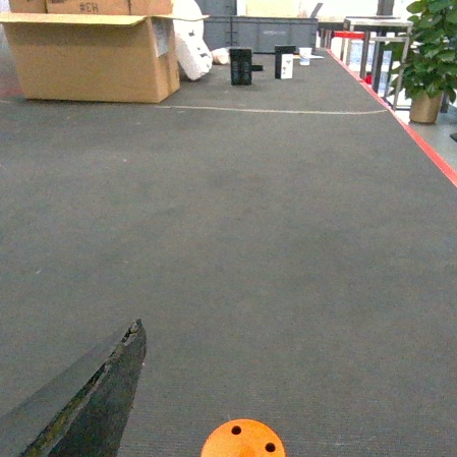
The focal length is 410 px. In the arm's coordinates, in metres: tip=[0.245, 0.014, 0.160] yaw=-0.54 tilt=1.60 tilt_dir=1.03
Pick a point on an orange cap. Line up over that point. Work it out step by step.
Orange cap: at (243, 454)
Spot straight below the gripper: below the image
Gap right in the image ~ -0.016 m
Gap up in the image ~ 0.062 m
Image right, in the arm's axes = (cos(yaw), sin(yaw)) = (cos(-0.54), sin(-0.54)) = (0.858, -0.514)
Image up, in the arm's axes = (-sin(yaw), cos(yaw)) = (0.514, 0.858)
Move = gap right * image right + gap up * image up = -0.016 * (0.858, -0.514) + 0.062 * (0.514, 0.858) = (0.018, 0.061) m
Goal = tip + move = (0.245, 0.014) + (0.018, 0.061) = (0.263, 0.075) m
Distance to move = sqrt(0.018**2 + 0.061**2) = 0.064 m
Lined up already (within 0.02 m)? 0.064 >= 0.02, so no
